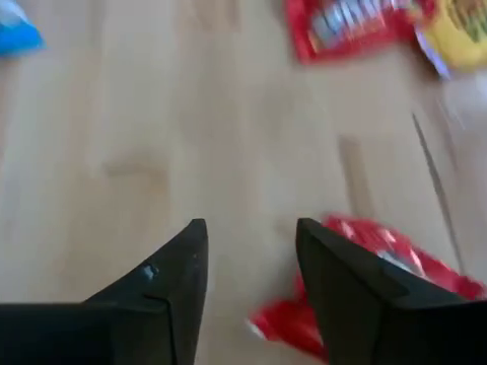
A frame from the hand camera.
(1) Estimate the left/right move needed to align the gripper with the yellow packet at (x=480, y=31). Reply in plain English.
Solution: Something like 5.0 inches to the right.
(2) Would a 6.5 inches advance of the TCP along its approach vector fall short of the yellow packet at (x=480, y=31)? Return a boolean.
Solution: false
(3) What is the Euclidean distance from the gripper fingertips to the red candy packet at (x=284, y=322)? Reply in plain English.
Solution: 1.8 inches, roughly.
